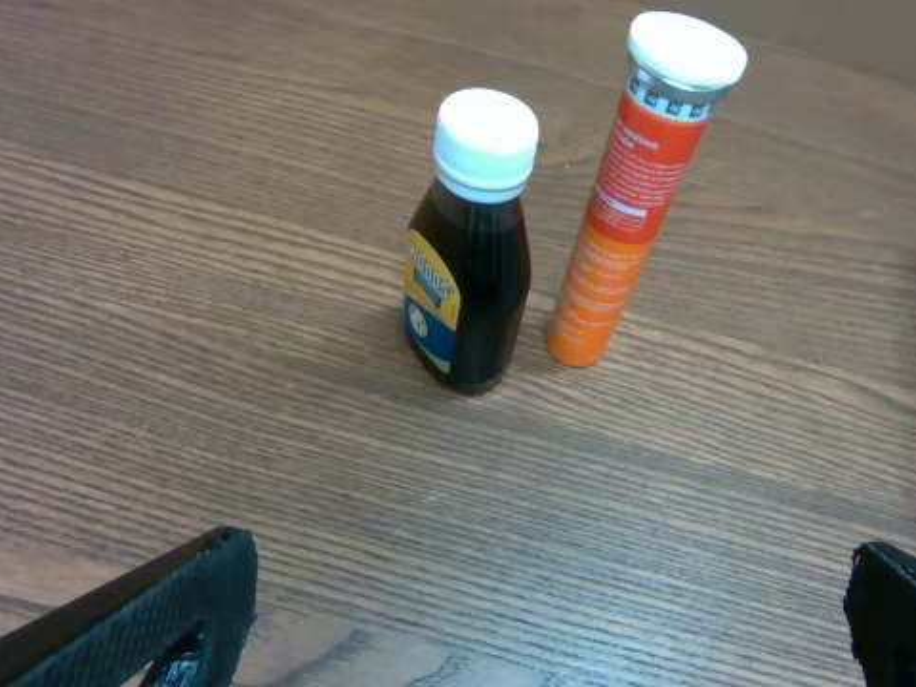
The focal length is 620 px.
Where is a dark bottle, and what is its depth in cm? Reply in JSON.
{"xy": [468, 268], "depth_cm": 20.1}
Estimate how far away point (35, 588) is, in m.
0.179
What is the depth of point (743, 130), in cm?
43.2
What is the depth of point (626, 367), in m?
0.278
